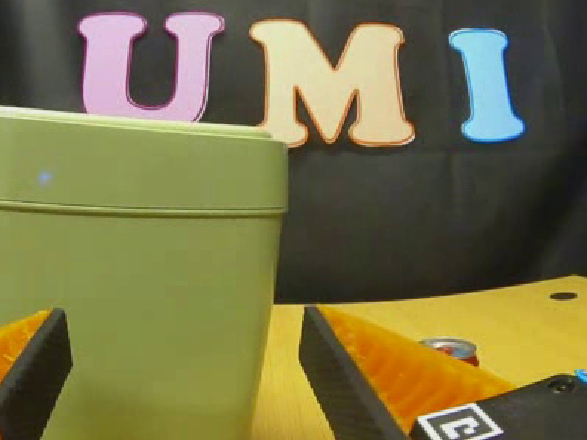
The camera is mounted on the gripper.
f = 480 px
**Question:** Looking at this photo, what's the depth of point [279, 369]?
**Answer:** 544 millimeters

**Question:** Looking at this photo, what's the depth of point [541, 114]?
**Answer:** 942 millimeters

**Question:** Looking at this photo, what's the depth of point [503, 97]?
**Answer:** 932 millimeters

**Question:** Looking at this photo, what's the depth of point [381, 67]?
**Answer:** 899 millimeters

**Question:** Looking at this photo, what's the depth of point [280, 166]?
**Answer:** 242 millimeters

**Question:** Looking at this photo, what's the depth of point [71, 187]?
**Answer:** 182 millimeters

